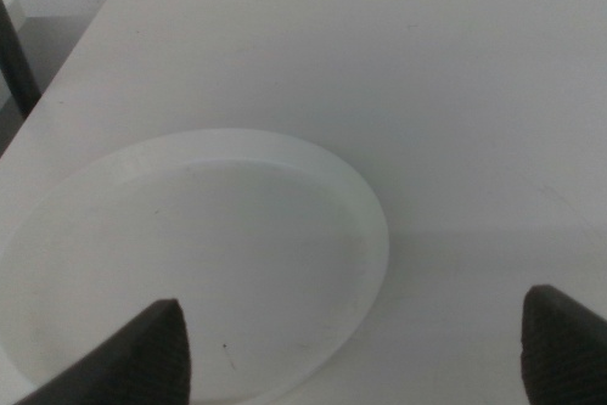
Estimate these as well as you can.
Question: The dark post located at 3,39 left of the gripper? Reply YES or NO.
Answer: YES

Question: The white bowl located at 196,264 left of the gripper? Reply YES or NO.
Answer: YES

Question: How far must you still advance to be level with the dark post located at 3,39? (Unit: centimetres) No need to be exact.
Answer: 29

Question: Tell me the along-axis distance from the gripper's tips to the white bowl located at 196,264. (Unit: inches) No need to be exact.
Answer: 6

